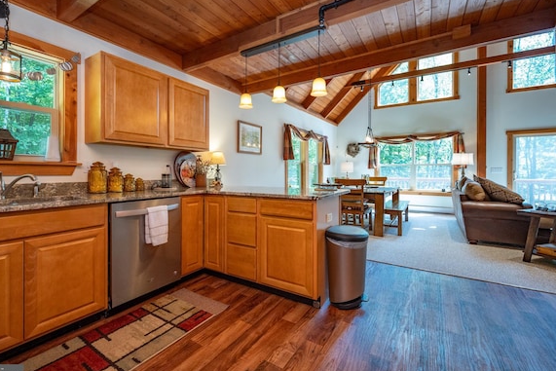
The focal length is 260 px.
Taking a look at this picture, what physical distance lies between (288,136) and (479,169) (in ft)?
16.2

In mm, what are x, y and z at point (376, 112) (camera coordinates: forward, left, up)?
(7844, -2914, 2185)

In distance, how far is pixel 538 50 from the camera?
151 inches

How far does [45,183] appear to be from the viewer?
2115mm

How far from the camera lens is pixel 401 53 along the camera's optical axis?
345 centimetres

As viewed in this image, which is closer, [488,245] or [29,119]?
[29,119]

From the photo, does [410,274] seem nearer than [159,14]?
No

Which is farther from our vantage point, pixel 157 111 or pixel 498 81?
pixel 498 81

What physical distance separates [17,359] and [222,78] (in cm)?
378

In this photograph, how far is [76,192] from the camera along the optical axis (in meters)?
2.31

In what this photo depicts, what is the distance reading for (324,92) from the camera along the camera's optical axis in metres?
2.68

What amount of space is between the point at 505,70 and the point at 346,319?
24.5 feet

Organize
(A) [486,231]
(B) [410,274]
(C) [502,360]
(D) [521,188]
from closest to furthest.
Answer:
1. (C) [502,360]
2. (B) [410,274]
3. (A) [486,231]
4. (D) [521,188]

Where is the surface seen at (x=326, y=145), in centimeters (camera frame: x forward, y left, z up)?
(749, -138, 115)

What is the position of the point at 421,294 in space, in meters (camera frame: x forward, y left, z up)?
(2.48, -1.31, -1.00)

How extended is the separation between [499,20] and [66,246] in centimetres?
463

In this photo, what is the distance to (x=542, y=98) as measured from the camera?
19.9 ft

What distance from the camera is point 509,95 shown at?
6355mm

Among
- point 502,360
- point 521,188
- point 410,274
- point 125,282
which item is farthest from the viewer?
point 521,188

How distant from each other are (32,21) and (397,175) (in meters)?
7.95

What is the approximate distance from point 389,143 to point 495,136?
2.32 metres

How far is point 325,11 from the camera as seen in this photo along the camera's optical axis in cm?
236

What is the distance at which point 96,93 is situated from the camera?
2248 mm
